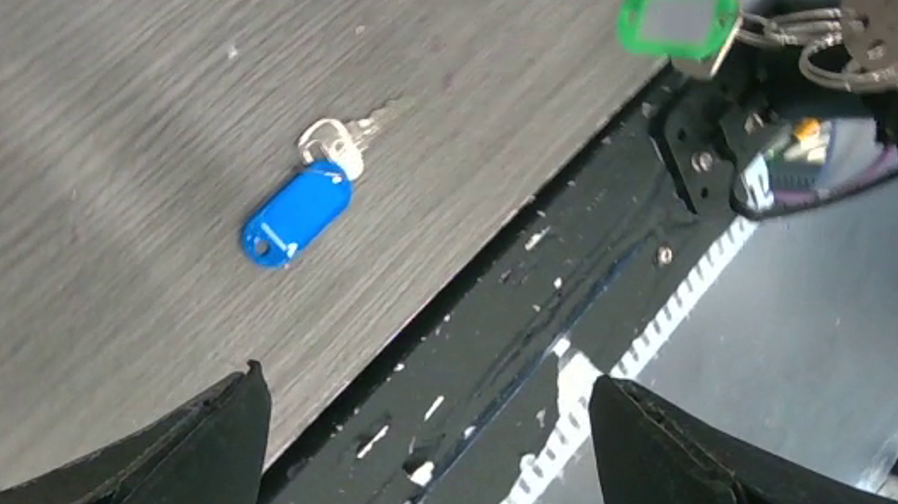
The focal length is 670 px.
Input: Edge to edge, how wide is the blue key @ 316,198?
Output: about 2.1 cm
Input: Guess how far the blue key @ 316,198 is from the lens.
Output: about 25.0 cm
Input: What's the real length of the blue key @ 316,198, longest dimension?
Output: about 4.7 cm
